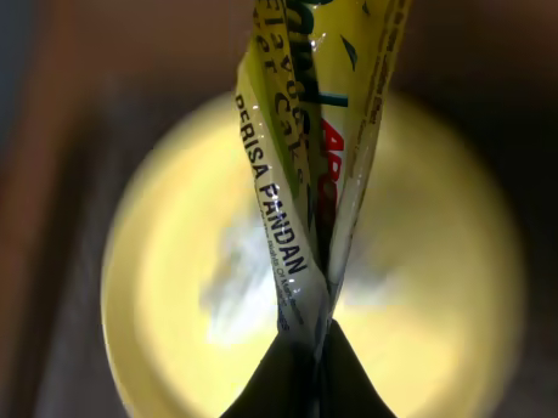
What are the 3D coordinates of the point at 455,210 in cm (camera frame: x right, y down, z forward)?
(8.5, 0.1, 18.4)

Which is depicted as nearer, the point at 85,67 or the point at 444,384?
the point at 444,384

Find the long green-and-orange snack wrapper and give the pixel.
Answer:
[309, 176]

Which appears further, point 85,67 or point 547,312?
point 85,67

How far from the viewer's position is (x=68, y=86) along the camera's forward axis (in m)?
0.26

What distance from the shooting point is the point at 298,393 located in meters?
0.06

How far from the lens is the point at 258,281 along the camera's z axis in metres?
0.20

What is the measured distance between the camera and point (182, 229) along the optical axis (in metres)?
0.21

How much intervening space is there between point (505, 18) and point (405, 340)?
181mm

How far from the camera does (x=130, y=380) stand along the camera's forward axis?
19.4cm

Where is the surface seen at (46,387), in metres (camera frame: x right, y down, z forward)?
(-0.125, 0.097, 0.220)

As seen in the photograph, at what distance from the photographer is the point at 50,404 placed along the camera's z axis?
21.8 centimetres

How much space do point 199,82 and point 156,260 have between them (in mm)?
109

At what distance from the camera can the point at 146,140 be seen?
0.779 feet

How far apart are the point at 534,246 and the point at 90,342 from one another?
23.5 cm

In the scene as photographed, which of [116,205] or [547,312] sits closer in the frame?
[547,312]

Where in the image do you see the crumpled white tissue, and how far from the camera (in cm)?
(229,280), 20.4 cm

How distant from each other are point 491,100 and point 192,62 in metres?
0.17

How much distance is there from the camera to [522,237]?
0.18 m
